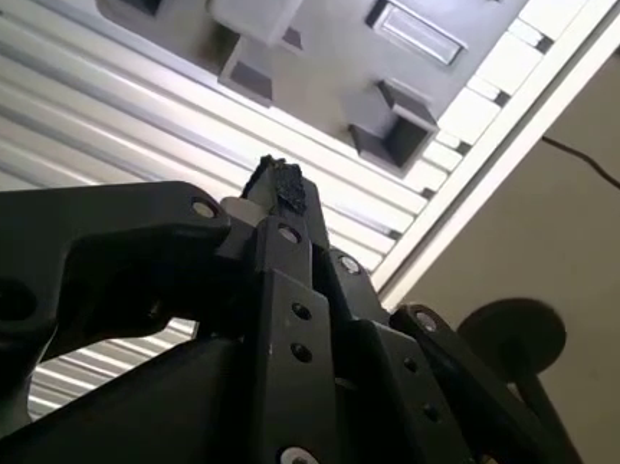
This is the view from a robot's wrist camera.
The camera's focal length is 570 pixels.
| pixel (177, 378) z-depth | 8 cm |
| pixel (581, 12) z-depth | 34 cm |
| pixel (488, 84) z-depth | 36 cm |
